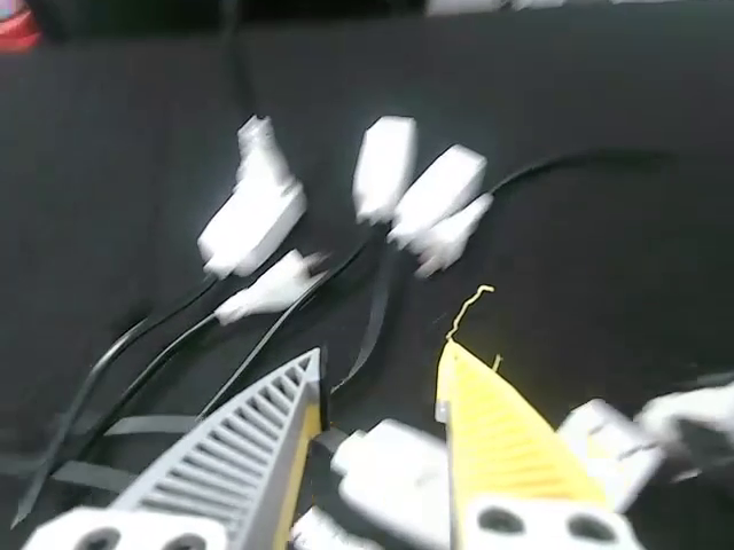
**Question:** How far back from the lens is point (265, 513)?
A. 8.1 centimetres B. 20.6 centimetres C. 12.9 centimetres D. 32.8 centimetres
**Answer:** A

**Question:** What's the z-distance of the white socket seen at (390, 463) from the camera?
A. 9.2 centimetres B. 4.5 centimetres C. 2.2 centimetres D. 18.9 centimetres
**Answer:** D

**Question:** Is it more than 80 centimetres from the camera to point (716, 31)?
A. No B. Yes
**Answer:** A

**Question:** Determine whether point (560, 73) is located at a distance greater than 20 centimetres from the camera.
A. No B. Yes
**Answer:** B

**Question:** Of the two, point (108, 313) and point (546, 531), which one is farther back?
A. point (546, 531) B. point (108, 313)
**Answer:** B

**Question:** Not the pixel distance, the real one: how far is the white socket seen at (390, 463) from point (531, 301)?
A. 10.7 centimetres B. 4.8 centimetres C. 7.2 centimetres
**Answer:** A

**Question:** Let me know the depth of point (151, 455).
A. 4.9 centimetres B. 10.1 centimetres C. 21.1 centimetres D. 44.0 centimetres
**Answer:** C

